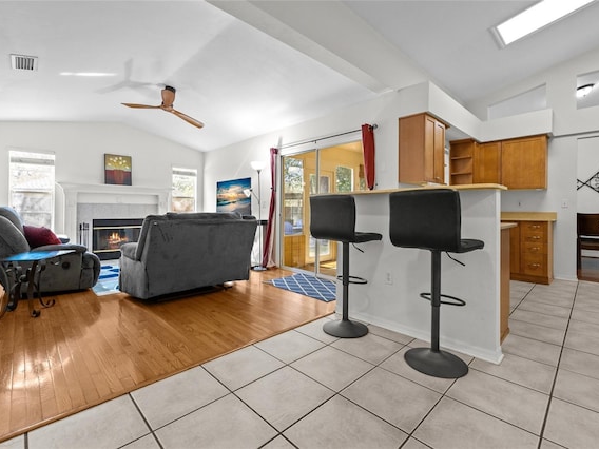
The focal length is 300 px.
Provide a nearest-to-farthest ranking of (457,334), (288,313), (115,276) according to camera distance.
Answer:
(457,334), (288,313), (115,276)

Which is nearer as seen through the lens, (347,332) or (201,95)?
(347,332)

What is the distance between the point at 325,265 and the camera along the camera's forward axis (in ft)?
18.9

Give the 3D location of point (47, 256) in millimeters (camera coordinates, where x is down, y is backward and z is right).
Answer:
(292, -2736, -2280)

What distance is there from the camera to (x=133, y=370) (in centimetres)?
193

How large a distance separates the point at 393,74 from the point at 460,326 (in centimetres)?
294

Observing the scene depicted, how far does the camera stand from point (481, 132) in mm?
5164

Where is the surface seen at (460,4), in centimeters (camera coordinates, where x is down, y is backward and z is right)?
(-215, -296, 158)

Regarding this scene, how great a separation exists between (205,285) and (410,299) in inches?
93.1

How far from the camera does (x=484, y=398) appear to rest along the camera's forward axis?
1.64 metres

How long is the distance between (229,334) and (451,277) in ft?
5.97

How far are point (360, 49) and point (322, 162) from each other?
254 cm

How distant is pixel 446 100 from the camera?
4188 millimetres

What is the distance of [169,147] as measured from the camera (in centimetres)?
748

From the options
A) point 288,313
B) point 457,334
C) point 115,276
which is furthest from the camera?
point 115,276

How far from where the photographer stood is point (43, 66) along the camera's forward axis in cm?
384

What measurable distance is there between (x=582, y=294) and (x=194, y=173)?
25.9ft

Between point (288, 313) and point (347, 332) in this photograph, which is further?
point (288, 313)

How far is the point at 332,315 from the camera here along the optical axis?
296 centimetres

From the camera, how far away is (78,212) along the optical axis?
20.3 ft

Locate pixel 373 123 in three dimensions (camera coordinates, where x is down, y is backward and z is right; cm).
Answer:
(-145, -435, 107)

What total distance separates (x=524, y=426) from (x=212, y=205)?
723cm
